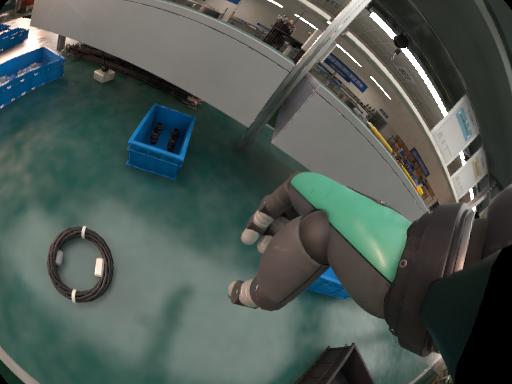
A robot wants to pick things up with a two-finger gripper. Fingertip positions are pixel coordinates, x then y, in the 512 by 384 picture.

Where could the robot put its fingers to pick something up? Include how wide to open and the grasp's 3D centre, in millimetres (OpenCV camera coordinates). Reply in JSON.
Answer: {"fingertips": [[92, 250], [106, 235]], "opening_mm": 43, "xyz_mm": [-294, 95, 260]}

